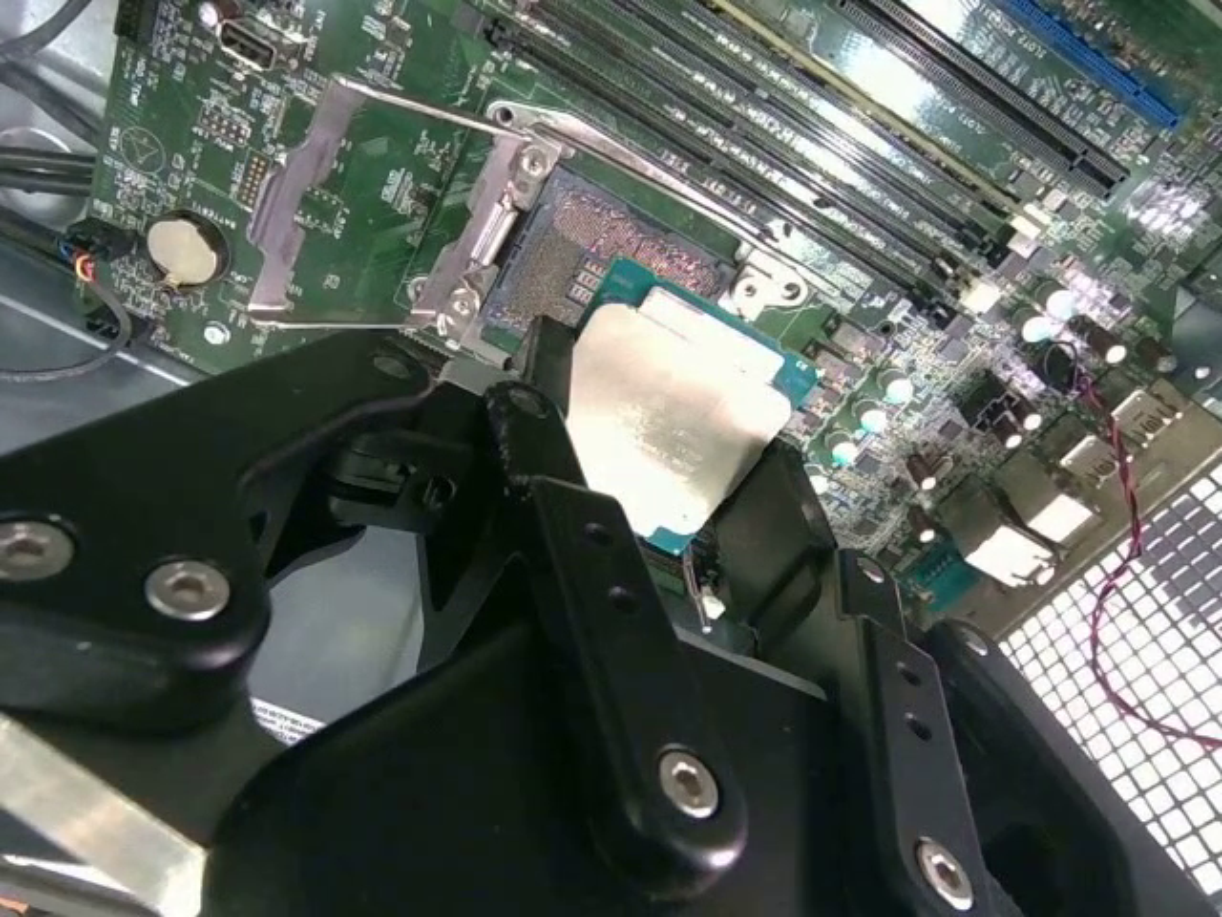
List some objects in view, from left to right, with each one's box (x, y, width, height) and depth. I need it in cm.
1. black cable: [0, 168, 92, 29], 22.4 cm
2. black cable: [0, 65, 101, 80], 21.9 cm
3. black cable: [0, 145, 95, 29], 22.3 cm
4. black cable: [0, 281, 134, 103], 21.5 cm
5. green computer motherboard: [92, 0, 1130, 606], 20.6 cm
6. black memory slot: [615, 0, 374, 248], 20.2 cm
7. black memory slot: [834, 0, 294, 199], 18.8 cm
8. blue memory slot: [995, 0, 187, 130], 18.1 cm

